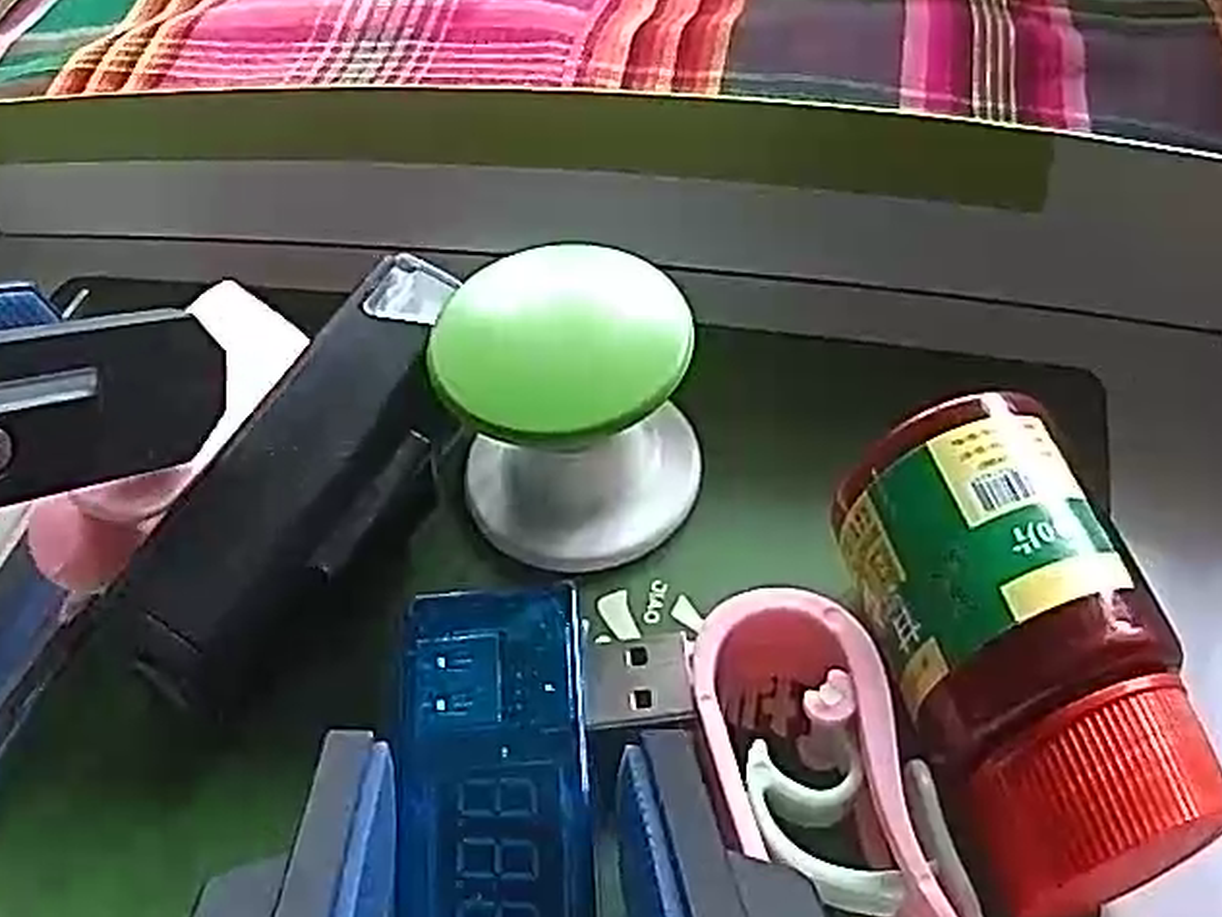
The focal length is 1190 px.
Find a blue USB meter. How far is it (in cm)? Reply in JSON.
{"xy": [495, 846], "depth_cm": 12.5}
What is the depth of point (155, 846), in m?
0.146
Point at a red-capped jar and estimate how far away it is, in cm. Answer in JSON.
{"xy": [1033, 654], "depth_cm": 11.2}
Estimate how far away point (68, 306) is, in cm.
21.6
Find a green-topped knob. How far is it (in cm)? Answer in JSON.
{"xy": [559, 356], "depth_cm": 14.5}
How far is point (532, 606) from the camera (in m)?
0.141
